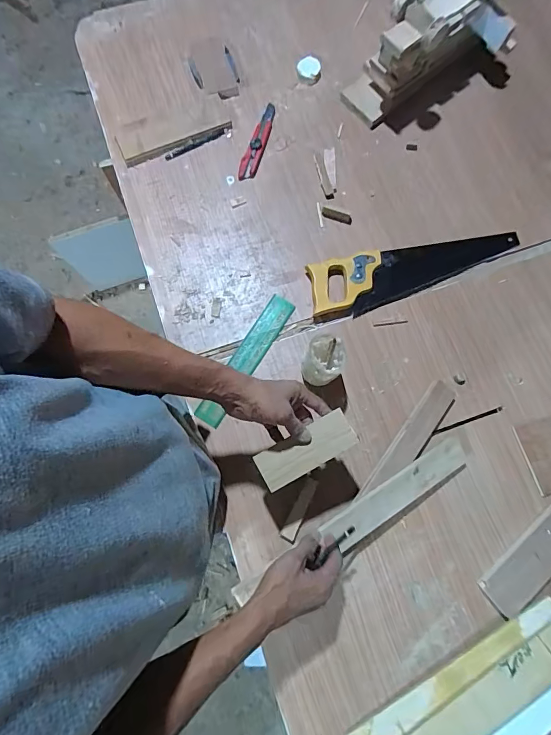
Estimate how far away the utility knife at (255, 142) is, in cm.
77.3
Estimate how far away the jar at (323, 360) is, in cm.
63.8
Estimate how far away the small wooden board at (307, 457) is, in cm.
53.8
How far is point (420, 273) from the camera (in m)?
0.71
